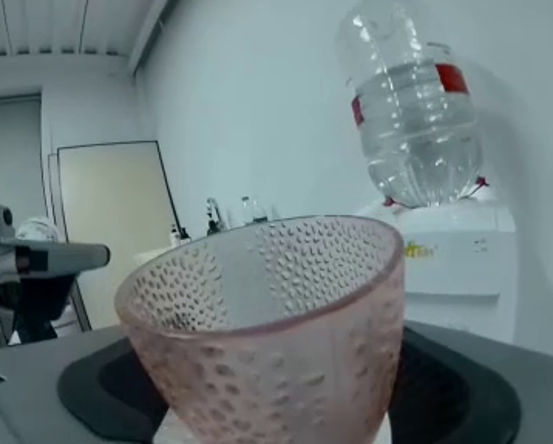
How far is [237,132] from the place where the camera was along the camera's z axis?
117.3cm

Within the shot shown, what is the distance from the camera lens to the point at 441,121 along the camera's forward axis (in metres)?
0.331

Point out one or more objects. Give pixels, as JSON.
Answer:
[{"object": "pink cup", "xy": [268, 348]}]

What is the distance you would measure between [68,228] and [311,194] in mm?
1791

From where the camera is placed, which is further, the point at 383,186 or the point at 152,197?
the point at 152,197

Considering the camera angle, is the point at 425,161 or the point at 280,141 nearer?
the point at 425,161

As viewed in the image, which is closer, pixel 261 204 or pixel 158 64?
pixel 261 204

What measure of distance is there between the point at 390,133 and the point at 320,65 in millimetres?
566

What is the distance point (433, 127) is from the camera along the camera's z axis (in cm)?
33.9

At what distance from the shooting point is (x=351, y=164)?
0.782 meters

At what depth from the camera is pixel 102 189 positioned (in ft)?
5.393

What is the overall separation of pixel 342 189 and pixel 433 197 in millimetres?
445

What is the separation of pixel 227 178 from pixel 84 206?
125.8 centimetres

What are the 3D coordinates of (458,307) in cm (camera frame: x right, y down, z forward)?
(31.7, 15.5, 34.2)

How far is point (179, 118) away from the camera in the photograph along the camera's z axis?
5.203 feet

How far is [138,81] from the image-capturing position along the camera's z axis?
2091 mm

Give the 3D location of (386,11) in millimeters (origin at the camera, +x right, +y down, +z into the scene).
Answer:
(219, -407, 328)

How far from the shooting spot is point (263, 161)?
108.2cm
